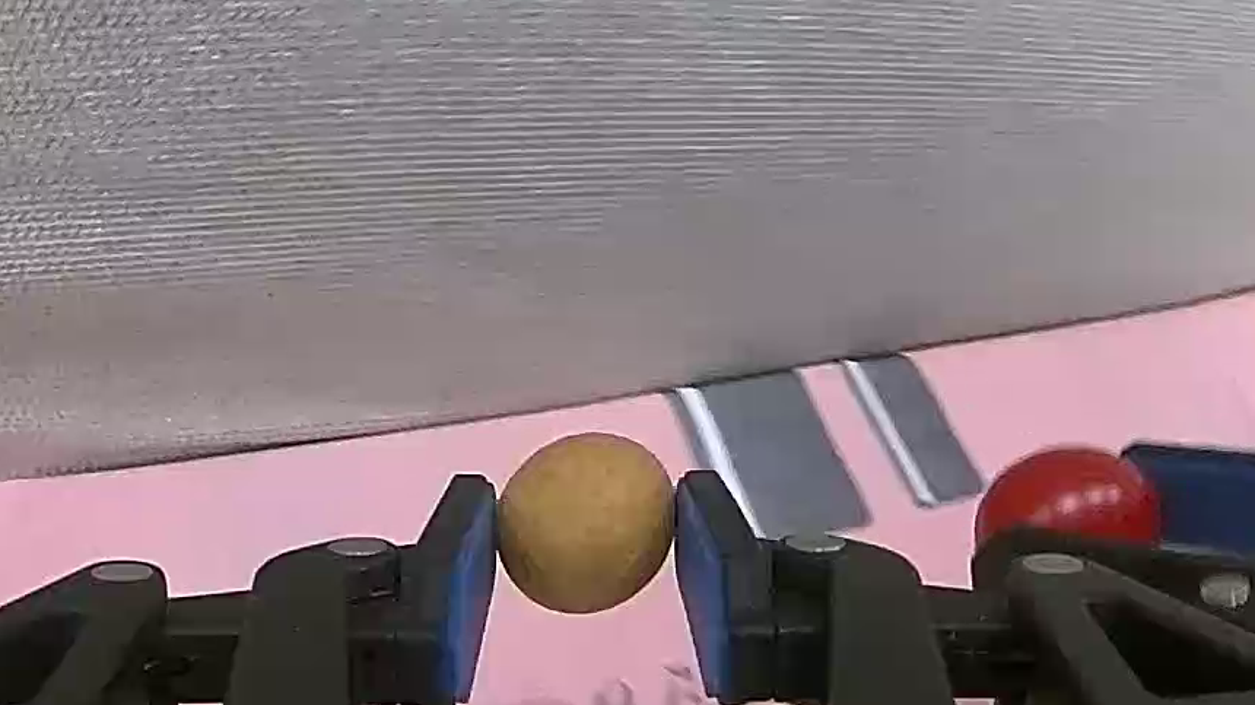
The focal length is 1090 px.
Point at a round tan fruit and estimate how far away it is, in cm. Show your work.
Pixel: (588, 524)
Opposite edges: (585, 434), (585, 615)
Apparent size = 615 - 434 = 181 px
Real size ≈ 2.3 cm
Depth = focal length · real size / apparent size = 1090 · 2.3 / 181 = 13.9 cm
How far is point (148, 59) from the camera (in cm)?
22.4
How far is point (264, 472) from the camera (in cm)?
28.0
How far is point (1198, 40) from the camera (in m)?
0.33
